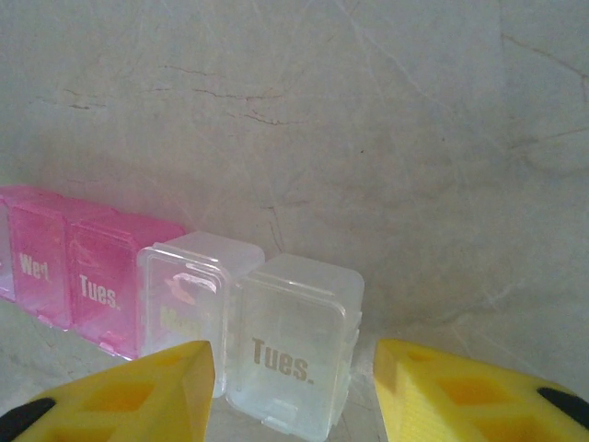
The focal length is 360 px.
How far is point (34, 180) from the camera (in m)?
0.143
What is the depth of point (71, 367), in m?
0.158
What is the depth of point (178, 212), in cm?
11.7
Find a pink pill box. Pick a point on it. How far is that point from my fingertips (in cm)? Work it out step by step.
Where the fingertips would meet: pixel (295, 358), depth ≈ 9.3 cm
Pink pill box: pixel (107, 243), depth ≈ 10.1 cm
Forward = object depth - fingertip depth = 10.1 - 9.3 = 0.8 cm
Right of the fingertips ≈ -5.3 cm
Down from the fingertips ≈ -2.9 cm
Straight-line distance = √(forward² + right² + down²) = √(0.8² + (-5.3)² + (-2.9)²) = 6.1 cm
